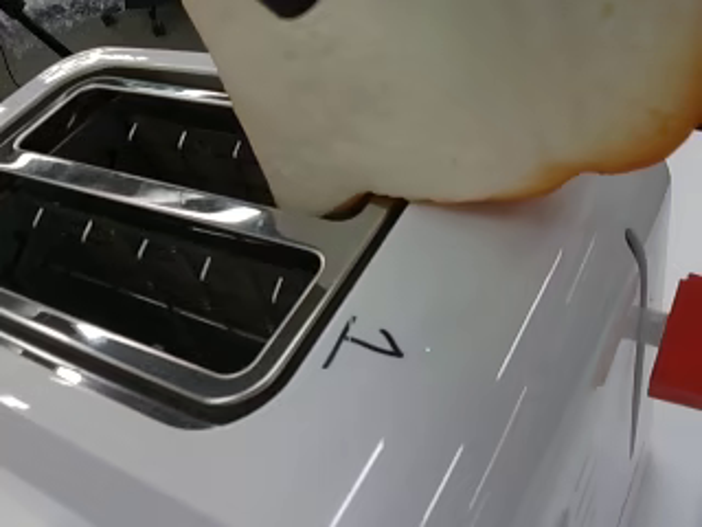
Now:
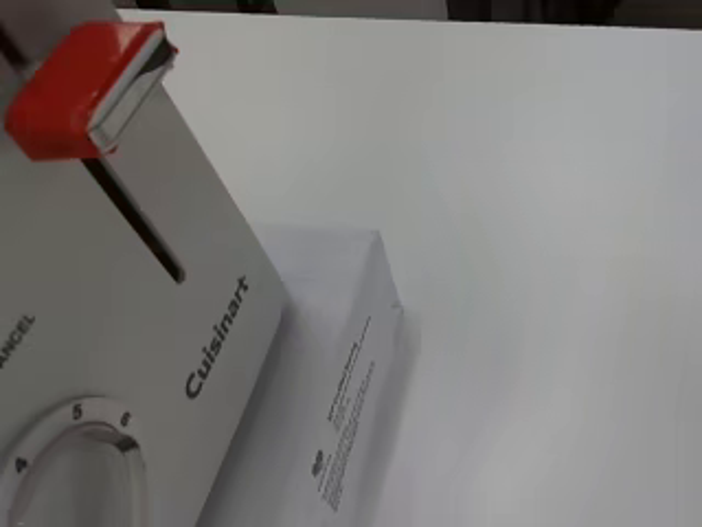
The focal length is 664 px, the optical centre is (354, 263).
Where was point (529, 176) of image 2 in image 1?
out of view
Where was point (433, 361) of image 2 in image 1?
out of view
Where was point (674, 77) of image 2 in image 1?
out of view
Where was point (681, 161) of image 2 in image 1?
out of view
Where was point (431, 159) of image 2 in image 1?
out of view
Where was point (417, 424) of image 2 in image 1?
out of view
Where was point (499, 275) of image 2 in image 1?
out of view
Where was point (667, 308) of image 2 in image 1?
out of view
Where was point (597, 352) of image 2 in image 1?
out of view
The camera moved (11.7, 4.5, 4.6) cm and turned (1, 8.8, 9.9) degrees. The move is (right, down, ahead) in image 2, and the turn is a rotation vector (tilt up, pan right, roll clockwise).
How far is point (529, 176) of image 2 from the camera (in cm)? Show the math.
Match in image 1: out of view, so can't triangulate
Depth: about 34.0 cm
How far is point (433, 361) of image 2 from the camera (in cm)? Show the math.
Match in image 1: out of view, so can't triangulate
Depth: about 28.7 cm
